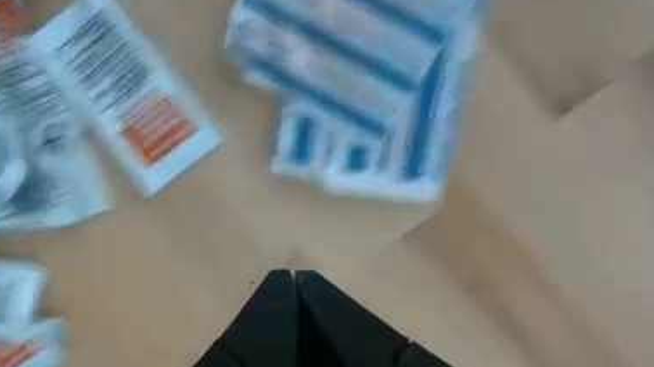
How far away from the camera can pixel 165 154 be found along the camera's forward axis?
0.186 metres

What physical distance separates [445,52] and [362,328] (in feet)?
0.392

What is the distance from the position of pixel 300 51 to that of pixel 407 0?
35 millimetres

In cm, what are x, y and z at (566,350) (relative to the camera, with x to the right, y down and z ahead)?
(8.4, 5.9, 21.0)

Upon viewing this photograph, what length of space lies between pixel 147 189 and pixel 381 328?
0.425 ft

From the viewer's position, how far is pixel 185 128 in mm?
183

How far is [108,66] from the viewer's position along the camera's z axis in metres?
0.177

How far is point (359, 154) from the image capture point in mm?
187

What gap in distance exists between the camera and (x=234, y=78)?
0.179 m

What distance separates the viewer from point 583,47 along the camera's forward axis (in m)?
0.182

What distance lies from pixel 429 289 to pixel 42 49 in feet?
0.499

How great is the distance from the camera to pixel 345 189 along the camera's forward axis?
190 millimetres

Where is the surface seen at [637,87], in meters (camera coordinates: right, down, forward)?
(0.093, -0.029, 0.185)

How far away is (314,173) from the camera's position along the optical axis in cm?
18.8

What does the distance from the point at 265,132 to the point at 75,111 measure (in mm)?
63

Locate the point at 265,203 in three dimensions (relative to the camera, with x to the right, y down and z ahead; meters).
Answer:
(-0.021, 0.007, 0.192)

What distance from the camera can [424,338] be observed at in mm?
208

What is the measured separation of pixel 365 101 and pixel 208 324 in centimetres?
9.8
